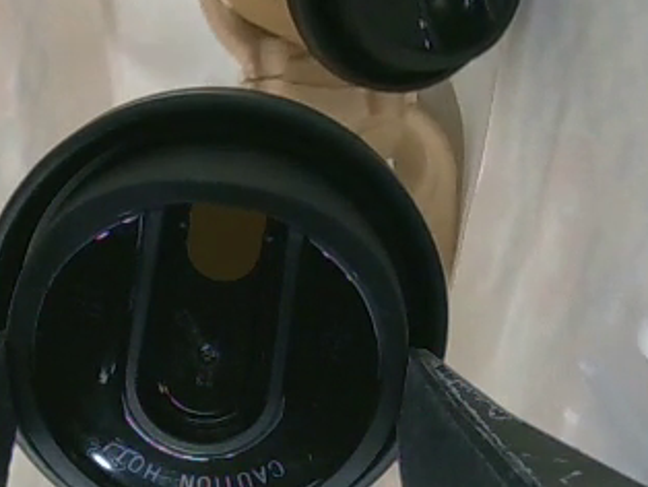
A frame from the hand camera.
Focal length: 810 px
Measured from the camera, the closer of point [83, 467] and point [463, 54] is point [83, 467].
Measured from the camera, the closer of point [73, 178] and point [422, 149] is point [73, 178].
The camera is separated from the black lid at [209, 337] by 15.1 cm.
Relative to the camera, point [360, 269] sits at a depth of 13.6 cm.
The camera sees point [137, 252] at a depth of 14.3 cm.
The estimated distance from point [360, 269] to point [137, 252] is 4.0 cm.
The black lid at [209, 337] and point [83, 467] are 3.4 cm apart.
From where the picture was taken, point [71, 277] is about 13.9 cm away.
